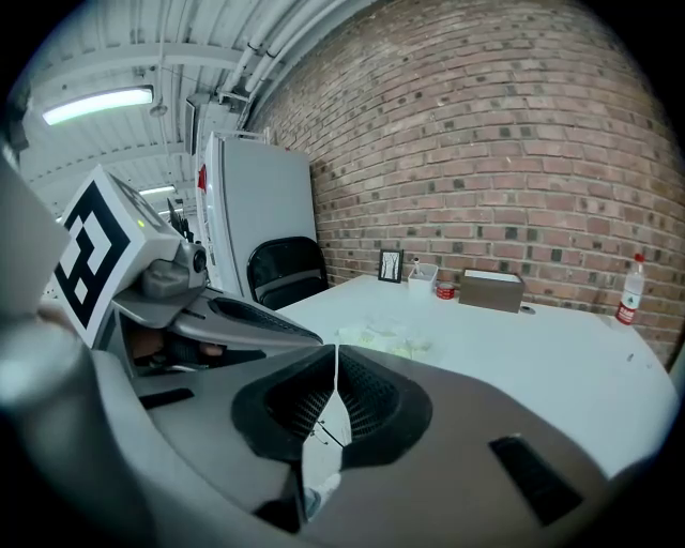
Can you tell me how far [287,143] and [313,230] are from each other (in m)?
0.837

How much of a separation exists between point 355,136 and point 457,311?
2.945 feet

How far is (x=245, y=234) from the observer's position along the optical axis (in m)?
0.670

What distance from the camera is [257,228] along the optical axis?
70.9 centimetres

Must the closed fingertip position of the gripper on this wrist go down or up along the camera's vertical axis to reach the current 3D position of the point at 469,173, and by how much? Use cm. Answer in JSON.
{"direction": "up", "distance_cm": 38.9}

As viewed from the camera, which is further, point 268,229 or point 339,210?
point 339,210

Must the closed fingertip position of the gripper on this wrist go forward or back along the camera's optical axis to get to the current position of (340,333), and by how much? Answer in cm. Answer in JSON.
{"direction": "forward", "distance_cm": 22.1}

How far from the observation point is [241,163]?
0.600m

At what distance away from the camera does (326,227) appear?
3.256 ft

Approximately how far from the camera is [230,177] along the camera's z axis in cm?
58.0

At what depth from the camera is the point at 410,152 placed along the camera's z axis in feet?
1.803

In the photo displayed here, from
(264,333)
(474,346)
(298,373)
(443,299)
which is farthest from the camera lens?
(443,299)

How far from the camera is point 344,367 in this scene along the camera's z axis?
9.0cm

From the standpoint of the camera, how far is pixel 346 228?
0.891 metres

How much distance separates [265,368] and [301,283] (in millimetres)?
824

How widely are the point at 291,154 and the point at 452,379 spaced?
105.4 cm

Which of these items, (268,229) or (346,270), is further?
(346,270)

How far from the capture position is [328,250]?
3.420ft

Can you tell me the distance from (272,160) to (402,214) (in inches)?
27.75

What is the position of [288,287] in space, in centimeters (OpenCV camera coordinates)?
(-27.2, 9.4, 81.1)

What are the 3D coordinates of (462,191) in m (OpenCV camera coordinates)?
(0.436, -0.280, 0.465)

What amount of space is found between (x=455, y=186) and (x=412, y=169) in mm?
186

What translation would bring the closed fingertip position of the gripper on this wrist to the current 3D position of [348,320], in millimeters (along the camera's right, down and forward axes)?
(29, 100, 361)

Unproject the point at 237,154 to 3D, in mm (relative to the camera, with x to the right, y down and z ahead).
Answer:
(-478, -528, 575)

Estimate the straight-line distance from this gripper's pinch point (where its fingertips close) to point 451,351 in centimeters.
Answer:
32.8

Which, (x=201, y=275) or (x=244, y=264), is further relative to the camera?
(x=244, y=264)

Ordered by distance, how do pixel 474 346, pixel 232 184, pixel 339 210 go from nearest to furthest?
pixel 474 346 < pixel 232 184 < pixel 339 210
